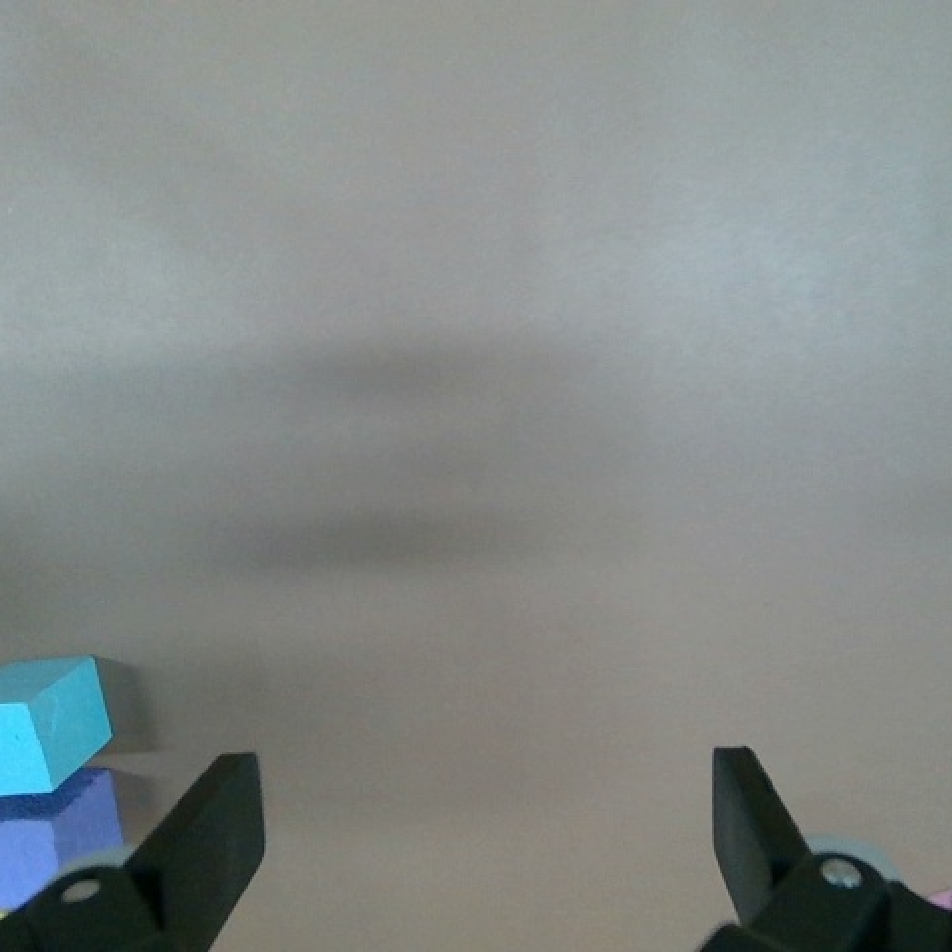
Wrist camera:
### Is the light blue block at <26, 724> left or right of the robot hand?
Looks like left.

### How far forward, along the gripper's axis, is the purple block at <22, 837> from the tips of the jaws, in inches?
Approx. 10.9 inches.

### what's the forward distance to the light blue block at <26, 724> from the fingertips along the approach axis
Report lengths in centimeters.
Something like 26.6 centimeters.

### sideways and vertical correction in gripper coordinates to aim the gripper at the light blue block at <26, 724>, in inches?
Move 11.1 inches to the left and 4.5 inches down.

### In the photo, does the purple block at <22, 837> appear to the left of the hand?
yes

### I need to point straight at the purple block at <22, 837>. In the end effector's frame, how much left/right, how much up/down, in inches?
The sideways and vertical offset from the gripper's axis to the purple block at <22, 837> is 11.8 inches to the left and 7.5 inches down.

